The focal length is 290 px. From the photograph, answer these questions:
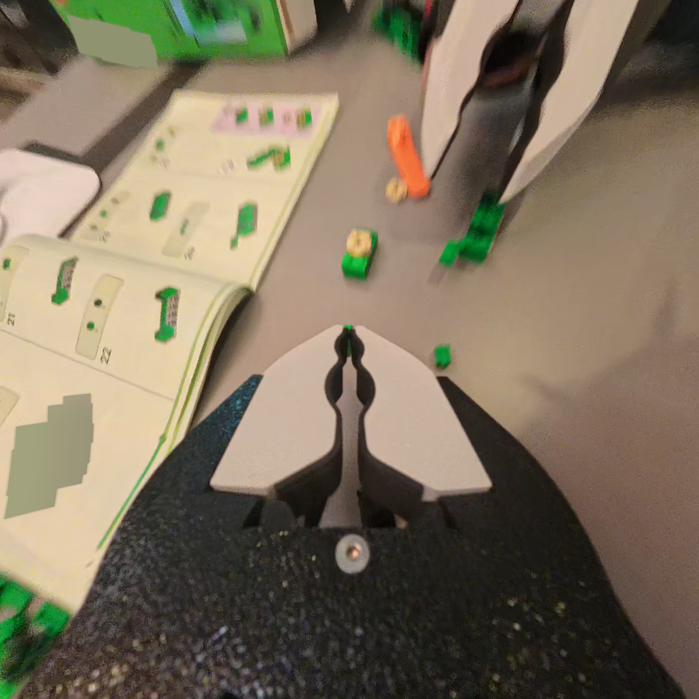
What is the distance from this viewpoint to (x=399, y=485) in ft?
0.22

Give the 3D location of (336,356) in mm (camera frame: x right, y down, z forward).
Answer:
(-5, 3, 105)

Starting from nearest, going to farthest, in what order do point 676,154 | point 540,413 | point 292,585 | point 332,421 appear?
point 292,585 < point 332,421 < point 540,413 < point 676,154

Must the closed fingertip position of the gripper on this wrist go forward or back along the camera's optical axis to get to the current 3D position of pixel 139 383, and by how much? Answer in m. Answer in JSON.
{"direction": "forward", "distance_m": 0.035}

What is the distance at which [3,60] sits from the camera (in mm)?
1930

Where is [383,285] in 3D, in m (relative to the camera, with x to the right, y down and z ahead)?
(0.023, -0.043, 0.196)

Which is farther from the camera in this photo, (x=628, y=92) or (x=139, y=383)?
(x=628, y=92)

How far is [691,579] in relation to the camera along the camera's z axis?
124 mm

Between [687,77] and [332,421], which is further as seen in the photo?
[687,77]

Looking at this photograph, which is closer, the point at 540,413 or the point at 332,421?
the point at 332,421

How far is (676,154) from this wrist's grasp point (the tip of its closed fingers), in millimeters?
267

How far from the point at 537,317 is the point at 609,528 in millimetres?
109

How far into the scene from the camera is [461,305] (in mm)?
184

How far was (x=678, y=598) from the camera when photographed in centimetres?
12.2

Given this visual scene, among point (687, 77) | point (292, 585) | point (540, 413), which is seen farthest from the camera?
point (687, 77)

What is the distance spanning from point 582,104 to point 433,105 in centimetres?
7.0

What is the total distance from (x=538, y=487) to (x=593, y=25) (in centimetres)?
20.0

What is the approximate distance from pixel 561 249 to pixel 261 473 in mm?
220

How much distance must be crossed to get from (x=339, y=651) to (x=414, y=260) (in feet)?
0.64

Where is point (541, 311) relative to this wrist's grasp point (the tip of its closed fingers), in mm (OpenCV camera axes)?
(115, -14, 32)

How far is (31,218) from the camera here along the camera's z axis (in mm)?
258

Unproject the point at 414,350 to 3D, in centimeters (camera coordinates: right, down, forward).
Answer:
(3.9, 0.1, 17.7)

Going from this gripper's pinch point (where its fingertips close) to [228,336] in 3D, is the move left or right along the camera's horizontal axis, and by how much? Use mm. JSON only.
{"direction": "left", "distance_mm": 81}

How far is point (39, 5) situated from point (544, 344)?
328.7 cm

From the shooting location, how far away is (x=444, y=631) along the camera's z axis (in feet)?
0.14

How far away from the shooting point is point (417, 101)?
259mm

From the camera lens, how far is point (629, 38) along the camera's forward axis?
13.2cm
